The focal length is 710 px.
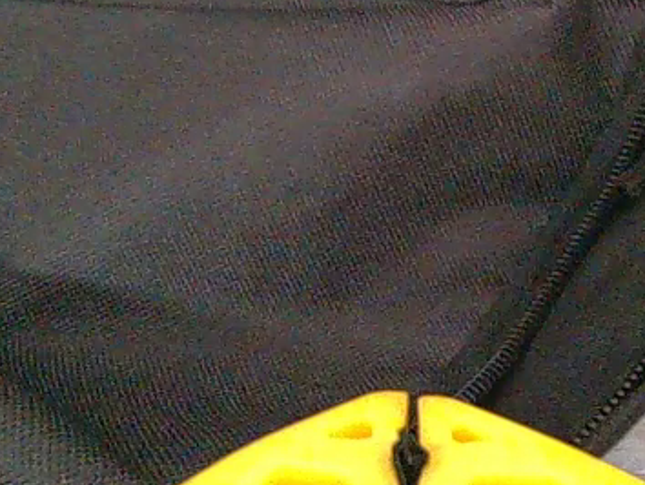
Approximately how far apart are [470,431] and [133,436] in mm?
91

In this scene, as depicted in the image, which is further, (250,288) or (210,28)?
(210,28)

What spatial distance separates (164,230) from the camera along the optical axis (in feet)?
0.549

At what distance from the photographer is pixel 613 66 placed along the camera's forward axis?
15.2 centimetres

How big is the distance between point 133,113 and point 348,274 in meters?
0.070

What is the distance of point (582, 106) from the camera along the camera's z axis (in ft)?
0.497

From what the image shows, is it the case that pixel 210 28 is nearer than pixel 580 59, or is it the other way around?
pixel 580 59

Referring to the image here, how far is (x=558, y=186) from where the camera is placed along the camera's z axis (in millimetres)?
153

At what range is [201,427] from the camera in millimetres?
153

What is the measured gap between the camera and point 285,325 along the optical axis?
16.0 centimetres

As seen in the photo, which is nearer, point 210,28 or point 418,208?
point 418,208

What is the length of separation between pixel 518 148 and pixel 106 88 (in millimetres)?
107

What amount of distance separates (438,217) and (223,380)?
5.7 cm

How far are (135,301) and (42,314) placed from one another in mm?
21

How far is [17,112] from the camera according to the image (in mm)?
195

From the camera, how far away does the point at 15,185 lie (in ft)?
0.607

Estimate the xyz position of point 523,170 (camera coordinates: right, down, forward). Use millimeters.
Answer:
(45, -16, 155)

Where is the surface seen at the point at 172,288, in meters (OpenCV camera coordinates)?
(-0.032, 0.010, 0.163)

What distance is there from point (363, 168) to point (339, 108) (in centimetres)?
1.6

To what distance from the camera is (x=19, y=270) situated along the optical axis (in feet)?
0.568

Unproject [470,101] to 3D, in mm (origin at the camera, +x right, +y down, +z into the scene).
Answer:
(33, -32, 156)
